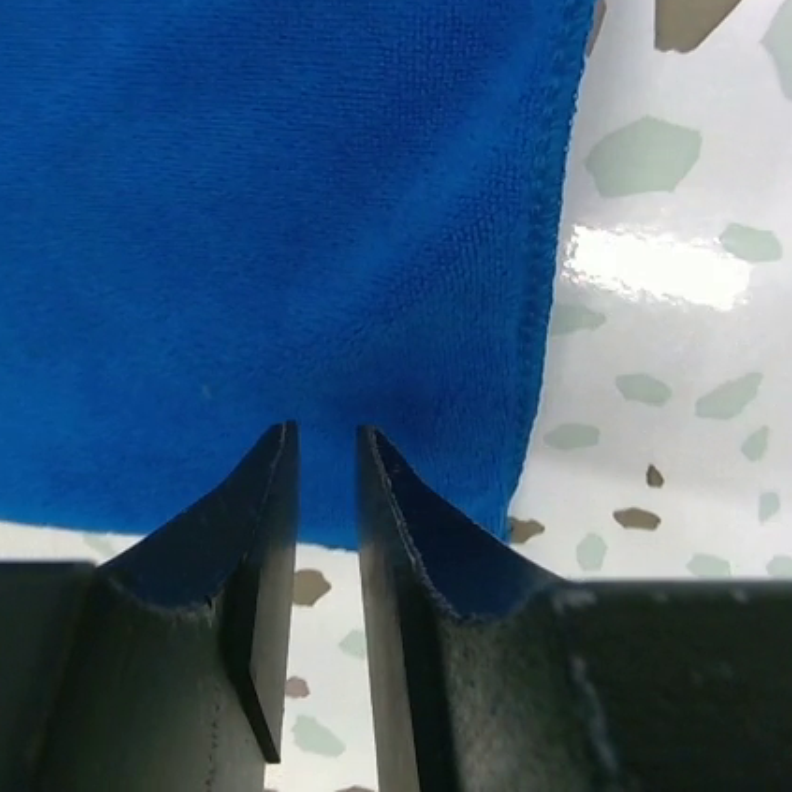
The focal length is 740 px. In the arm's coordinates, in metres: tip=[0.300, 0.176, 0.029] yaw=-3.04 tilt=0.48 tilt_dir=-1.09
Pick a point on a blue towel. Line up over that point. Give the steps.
Blue towel: at (105, 184)
Going straight down, the gripper lands at: (342, 397)
Gap right in the image ≈ -0.051 m
Gap up in the image ≈ 0.046 m
Image right, in the arm's axes = (cos(yaw), sin(yaw)) = (cos(-3.04), sin(-3.04)) = (-0.995, -0.101)
Image up, in the arm's axes = (-sin(yaw), cos(yaw)) = (0.101, -0.995)
Move = gap right * image right + gap up * image up = -0.051 * (-0.995, -0.101) + 0.046 * (0.101, -0.995) = (0.055, -0.041) m
Goal = tip + move = (0.300, 0.176) + (0.055, -0.041) = (0.355, 0.135) m
Length of the move = sqrt(0.055^2 + (-0.041)^2) = 0.069 m
Lined up before the move (within 0.02 m)? 0.069 >= 0.02, so no
